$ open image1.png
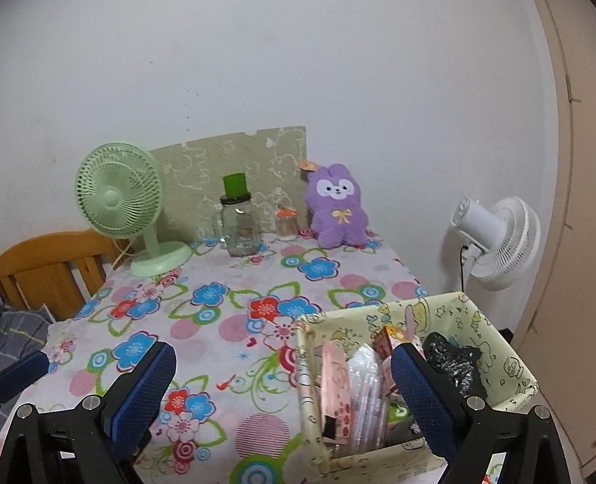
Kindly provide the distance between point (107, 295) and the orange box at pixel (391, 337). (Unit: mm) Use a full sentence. The estimated distance from the orange box at pixel (391, 337) to point (107, 295) is 590 millimetres.
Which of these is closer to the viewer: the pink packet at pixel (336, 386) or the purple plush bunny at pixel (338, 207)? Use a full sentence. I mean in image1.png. Of the two, the pink packet at pixel (336, 386) and the purple plush bunny at pixel (338, 207), the one nearest the camera is the pink packet.
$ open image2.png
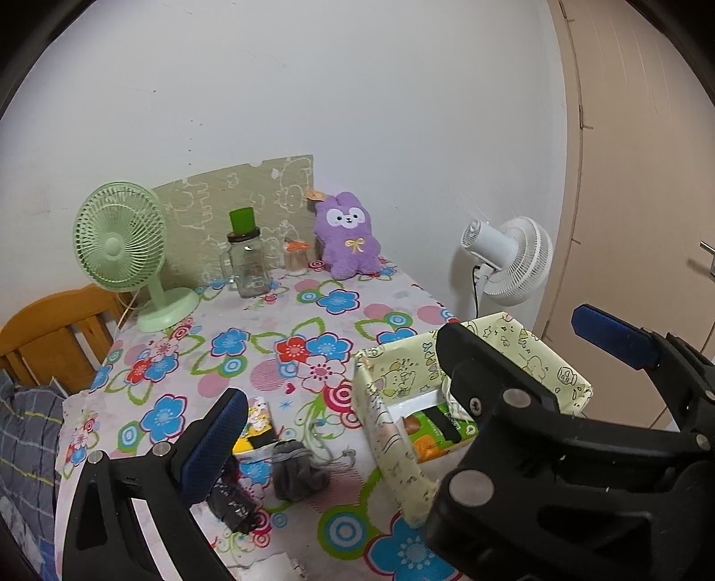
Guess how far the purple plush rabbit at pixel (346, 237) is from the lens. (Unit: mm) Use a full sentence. Along the camera's viewing axis, the purple plush rabbit at pixel (346, 237) is 597 millimetres out.
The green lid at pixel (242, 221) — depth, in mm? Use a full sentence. Looking through the camera, the green lid at pixel (242, 221) is about 493 millimetres away.
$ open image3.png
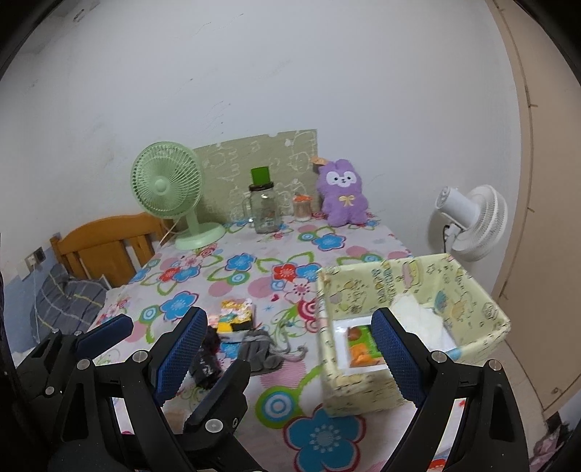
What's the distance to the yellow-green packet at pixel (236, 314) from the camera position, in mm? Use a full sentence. The distance between the camera and the yellow-green packet at pixel (236, 314) comes out to 321 millimetres.
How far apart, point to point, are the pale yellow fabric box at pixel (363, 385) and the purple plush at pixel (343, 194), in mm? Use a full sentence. Measured point to point, the pale yellow fabric box at pixel (363, 385) and the purple plush at pixel (343, 194) are 547 millimetres apart.
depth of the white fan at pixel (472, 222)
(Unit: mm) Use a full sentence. The white fan at pixel (472, 222) has a depth from the camera of 560 millimetres.
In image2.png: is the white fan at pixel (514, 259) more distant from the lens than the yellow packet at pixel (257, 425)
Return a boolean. true
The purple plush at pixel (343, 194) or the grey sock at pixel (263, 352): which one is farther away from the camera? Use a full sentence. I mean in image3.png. Checking the purple plush at pixel (343, 194) against the grey sock at pixel (263, 352), the farther from the camera turns out to be the purple plush.
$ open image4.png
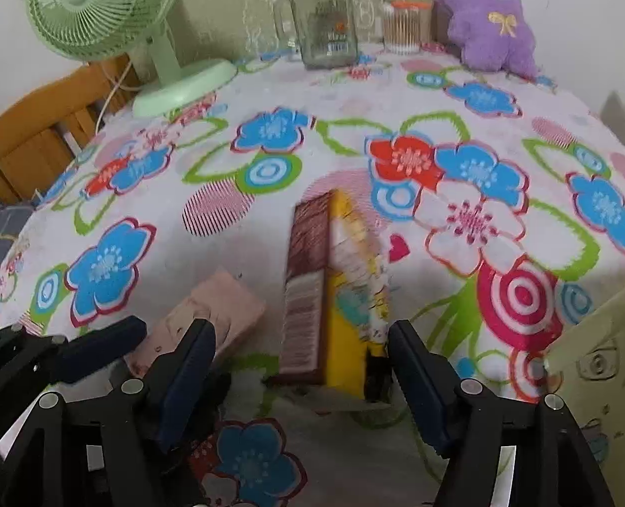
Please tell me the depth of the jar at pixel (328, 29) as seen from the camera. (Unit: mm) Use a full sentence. Relative to the camera, the jar at pixel (328, 29) sits at a depth of 293 millimetres.
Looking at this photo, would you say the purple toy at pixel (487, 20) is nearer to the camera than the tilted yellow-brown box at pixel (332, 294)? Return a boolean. false
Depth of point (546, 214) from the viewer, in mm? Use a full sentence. Point (546, 214) has a depth from the camera of 154 millimetres.
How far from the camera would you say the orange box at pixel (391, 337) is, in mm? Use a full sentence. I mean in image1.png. The distance between the camera and the orange box at pixel (391, 337) comes out to 232 millimetres.
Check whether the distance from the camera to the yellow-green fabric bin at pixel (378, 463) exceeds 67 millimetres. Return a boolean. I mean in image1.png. true
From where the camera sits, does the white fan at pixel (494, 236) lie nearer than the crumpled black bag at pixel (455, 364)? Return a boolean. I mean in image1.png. false
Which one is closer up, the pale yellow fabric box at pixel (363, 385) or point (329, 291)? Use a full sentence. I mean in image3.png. Between point (329, 291) and the pale yellow fabric box at pixel (363, 385), the nearer to the camera turns out to be the pale yellow fabric box at pixel (363, 385).
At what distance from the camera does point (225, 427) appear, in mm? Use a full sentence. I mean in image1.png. The depth of point (225, 427) is 234 millimetres.
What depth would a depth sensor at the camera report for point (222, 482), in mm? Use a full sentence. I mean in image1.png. Seen from the camera, point (222, 482) lies at a depth of 172 millimetres.
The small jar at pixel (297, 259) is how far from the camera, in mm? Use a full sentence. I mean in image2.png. The depth at the small jar at pixel (297, 259) is 628 millimetres.
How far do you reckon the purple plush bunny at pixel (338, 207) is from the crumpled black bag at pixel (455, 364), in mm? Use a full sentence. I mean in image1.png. In the real scene, the purple plush bunny at pixel (338, 207) and the crumpled black bag at pixel (455, 364) are separated by 455 millimetres, point to point.
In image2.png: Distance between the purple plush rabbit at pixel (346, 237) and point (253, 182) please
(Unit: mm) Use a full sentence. The estimated distance from point (253, 182) to the purple plush rabbit at pixel (346, 237) is 271 millimetres.
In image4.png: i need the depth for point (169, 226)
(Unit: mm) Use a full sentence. The range from the camera to point (169, 226) is 197 millimetres.
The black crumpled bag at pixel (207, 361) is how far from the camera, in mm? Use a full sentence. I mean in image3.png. The distance between the camera and the black crumpled bag at pixel (207, 361) comes out to 244 millimetres.
